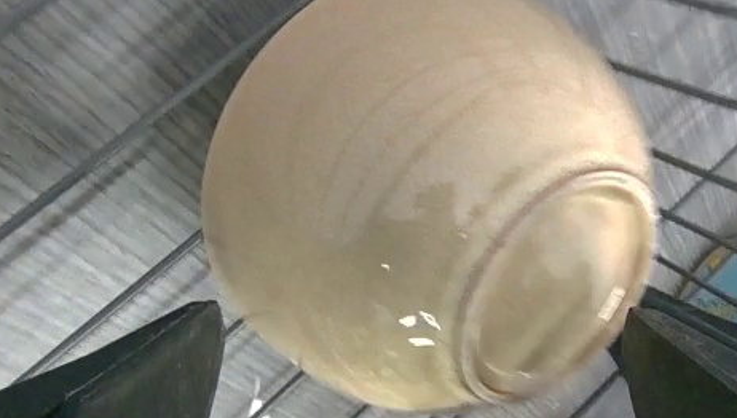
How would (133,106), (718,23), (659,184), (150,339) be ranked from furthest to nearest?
(659,184) > (718,23) > (133,106) > (150,339)

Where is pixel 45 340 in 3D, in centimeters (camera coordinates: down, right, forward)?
(3.4, -8.3, 18.5)

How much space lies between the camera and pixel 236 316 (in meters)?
0.213

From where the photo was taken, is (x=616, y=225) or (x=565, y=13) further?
(x=565, y=13)

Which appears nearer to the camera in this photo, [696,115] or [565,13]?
[565,13]

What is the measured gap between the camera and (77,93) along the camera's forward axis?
0.164m

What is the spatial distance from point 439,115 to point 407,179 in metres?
0.013

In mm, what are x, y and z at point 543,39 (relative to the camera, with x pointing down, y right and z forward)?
(-36, 37, 144)

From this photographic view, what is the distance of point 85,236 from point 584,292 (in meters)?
0.122

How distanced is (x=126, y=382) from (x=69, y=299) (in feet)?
0.295

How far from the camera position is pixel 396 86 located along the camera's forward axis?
13.1cm

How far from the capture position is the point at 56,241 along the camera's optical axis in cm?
17.6

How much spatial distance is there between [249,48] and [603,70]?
8.8cm

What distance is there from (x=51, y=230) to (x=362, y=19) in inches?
3.68

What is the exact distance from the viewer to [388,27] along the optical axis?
0.454ft

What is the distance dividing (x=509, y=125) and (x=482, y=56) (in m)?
0.016

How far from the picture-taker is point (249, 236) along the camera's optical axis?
0.140 meters

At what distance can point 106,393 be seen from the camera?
0.098m

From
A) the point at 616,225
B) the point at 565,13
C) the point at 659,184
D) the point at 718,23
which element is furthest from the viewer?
the point at 659,184

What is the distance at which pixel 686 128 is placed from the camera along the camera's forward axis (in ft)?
0.961

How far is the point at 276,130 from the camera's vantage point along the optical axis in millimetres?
137

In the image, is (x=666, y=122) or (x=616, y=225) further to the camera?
(x=666, y=122)

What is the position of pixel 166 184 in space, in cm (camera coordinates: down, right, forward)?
(-0.6, -5.2, 18.4)
